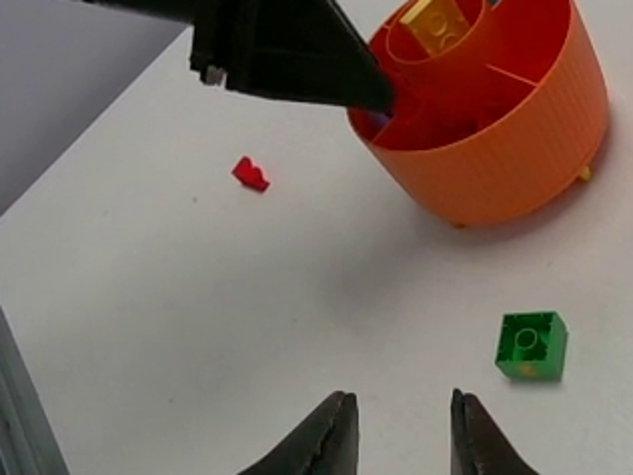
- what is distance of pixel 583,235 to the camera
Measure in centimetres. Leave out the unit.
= 45.9
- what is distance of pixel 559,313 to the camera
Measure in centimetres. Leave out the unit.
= 43.8
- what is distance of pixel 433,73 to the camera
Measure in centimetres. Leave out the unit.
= 44.2
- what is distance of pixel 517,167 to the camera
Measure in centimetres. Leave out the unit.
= 43.5
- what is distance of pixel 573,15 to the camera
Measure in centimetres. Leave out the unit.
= 42.9
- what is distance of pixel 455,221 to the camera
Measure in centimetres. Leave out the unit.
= 49.5
